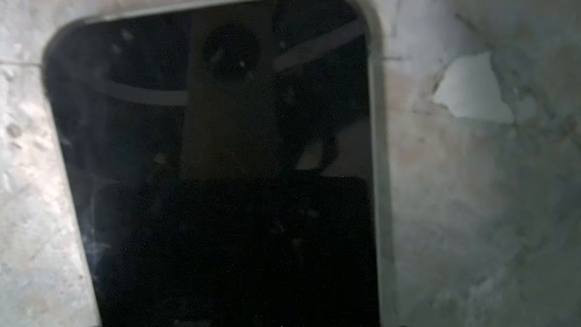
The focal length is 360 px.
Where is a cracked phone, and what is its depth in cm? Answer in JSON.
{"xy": [212, 104], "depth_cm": 8.2}
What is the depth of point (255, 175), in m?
0.09
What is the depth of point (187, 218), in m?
0.09
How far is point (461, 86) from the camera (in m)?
0.09
